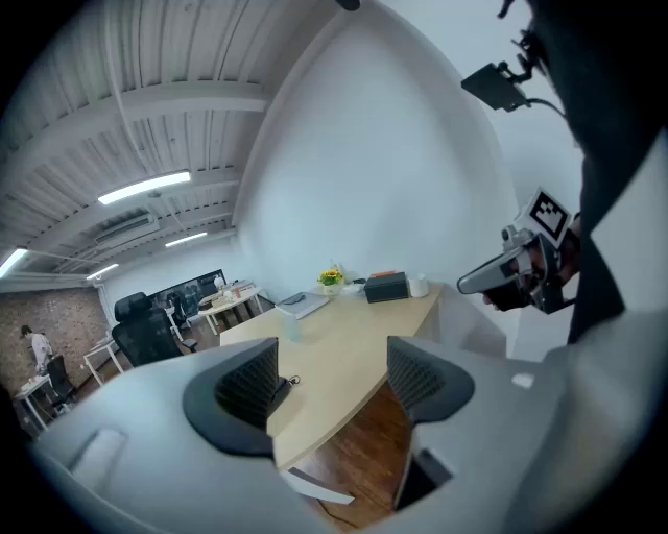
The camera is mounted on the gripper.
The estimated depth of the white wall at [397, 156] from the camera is 0.68 metres.
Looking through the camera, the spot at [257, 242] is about 2.70 metres away.
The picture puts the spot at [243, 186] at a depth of 2.44 metres.
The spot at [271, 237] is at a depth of 2.11 metres.
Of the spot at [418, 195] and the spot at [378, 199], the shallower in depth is the spot at [418, 195].
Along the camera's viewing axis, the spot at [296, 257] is 1.75 metres out.
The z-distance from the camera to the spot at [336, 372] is 0.40 metres.
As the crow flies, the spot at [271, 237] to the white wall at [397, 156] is 1.88 metres.
